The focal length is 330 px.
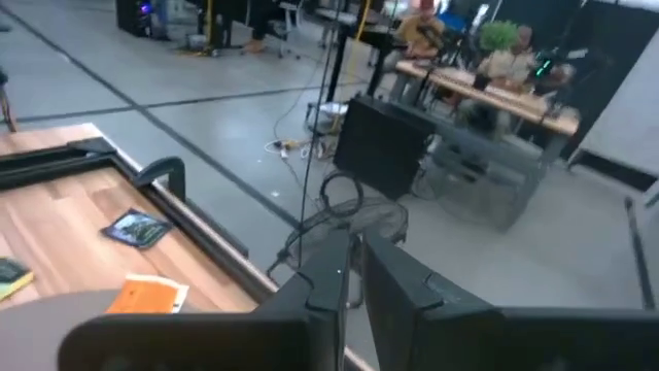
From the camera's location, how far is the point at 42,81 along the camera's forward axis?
8.745ft

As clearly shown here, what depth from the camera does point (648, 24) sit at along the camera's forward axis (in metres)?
3.169

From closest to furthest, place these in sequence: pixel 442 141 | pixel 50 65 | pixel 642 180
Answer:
pixel 442 141 → pixel 50 65 → pixel 642 180

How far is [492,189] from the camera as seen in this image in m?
2.679

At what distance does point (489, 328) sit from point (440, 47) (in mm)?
2983

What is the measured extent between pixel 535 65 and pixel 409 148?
3.894 ft

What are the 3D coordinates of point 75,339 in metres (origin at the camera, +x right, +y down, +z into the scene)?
(-0.027, 0.016, 0.035)

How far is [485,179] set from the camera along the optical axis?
2.651 meters

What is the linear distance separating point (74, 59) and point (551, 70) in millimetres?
4188

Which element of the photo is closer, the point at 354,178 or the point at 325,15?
the point at 354,178

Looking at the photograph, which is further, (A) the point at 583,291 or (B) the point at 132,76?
(B) the point at 132,76

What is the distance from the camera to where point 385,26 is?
8.761 ft

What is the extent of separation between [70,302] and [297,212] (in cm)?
164.6

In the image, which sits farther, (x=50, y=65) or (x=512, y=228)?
(x=50, y=65)

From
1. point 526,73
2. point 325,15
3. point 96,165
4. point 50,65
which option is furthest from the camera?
point 325,15

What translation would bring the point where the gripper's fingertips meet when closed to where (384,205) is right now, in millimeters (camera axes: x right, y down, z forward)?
(239, 58, 1347)

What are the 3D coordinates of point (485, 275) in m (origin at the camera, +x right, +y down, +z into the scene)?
(0.947, 0.524, 1.985)

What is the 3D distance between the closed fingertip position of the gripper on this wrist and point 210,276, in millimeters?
409

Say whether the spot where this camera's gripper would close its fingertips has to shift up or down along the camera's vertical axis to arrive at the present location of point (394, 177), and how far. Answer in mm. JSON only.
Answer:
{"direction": "up", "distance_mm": 89}

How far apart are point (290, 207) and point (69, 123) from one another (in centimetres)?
165.5

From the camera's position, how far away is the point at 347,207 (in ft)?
5.067

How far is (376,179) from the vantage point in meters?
2.382

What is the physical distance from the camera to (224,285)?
1.500 feet

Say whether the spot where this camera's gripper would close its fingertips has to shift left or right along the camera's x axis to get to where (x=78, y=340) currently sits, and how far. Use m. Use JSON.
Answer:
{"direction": "left", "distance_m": 0.037}

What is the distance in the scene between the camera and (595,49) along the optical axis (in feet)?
11.078

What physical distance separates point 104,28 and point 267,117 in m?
2.989

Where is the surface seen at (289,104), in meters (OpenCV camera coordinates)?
(-0.395, -0.883, 3.536)
